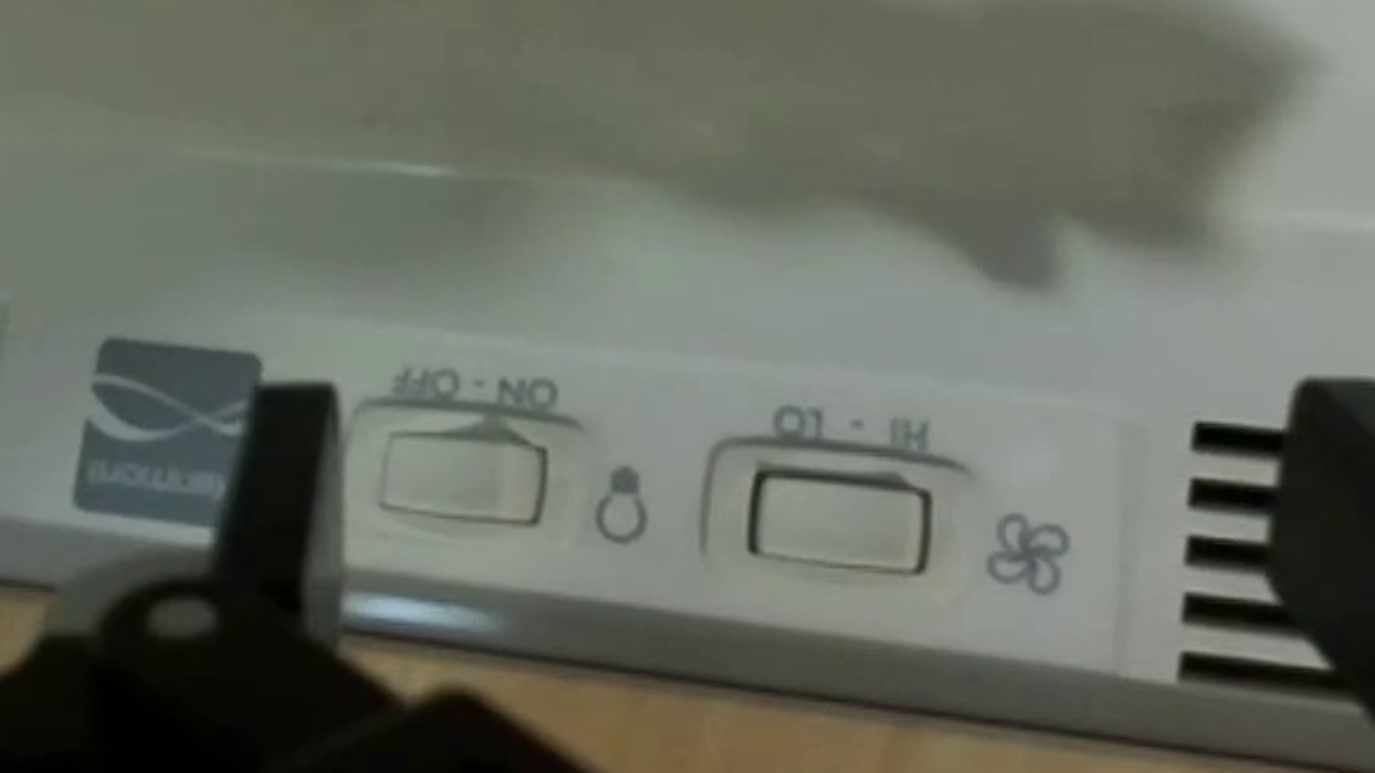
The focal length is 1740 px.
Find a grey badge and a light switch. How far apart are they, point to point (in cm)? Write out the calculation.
Grey badge: pixel (151, 434), depth ≈ 22.7 cm
Light switch: pixel (465, 474), depth ≈ 21.8 cm
Offset in the image plane ≈ 4.1 cm
Depth offset = 22.7 - 21.8 = 0.9 cm
Distance = sqrt(offset in the image plane^2 + depth offset^2) = sqrt(4.1^2 + 0.9^2) = 4.2 cm
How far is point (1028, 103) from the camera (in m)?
0.20
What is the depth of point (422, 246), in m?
0.23
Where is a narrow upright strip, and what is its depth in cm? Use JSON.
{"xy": [676, 298], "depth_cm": 21.7}
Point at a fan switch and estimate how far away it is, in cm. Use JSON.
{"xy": [840, 522], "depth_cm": 20.8}
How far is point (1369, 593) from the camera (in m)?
0.14
